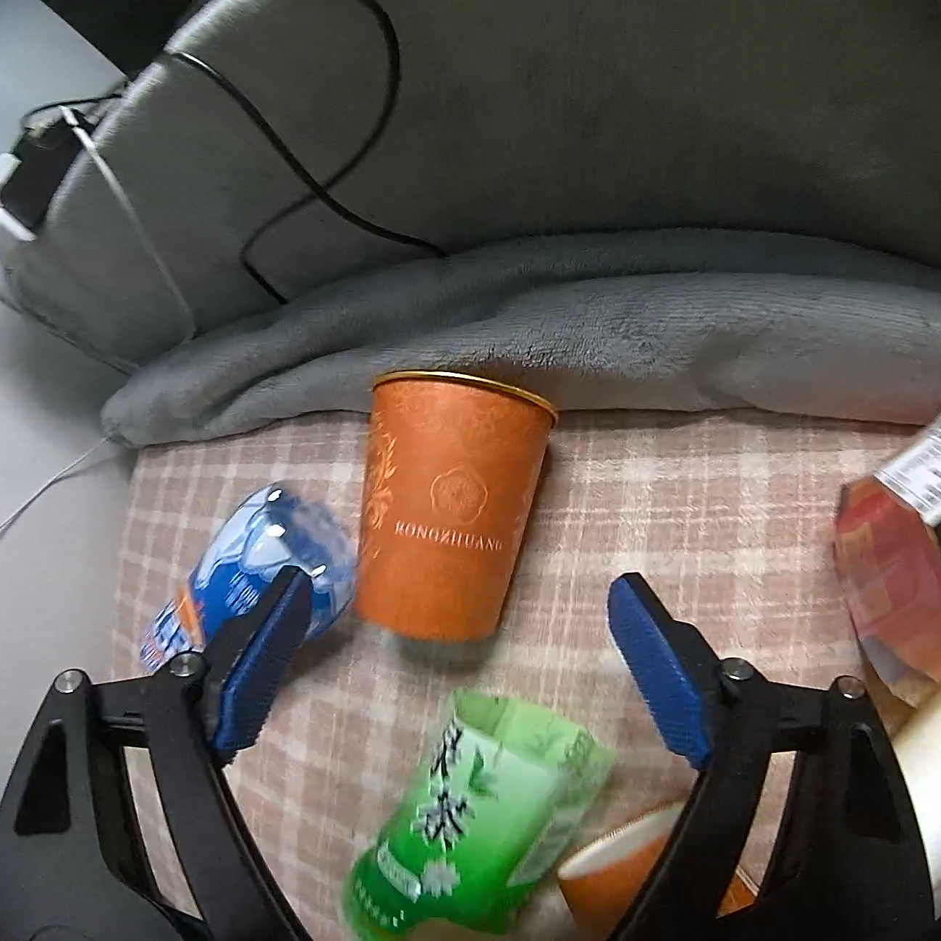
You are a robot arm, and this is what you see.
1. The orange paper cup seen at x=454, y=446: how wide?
5.7 centimeters.
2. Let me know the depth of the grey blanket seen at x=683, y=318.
13.8 centimeters.
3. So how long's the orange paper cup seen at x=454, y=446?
8.5 centimeters.
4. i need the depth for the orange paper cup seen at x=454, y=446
13.7 centimeters.
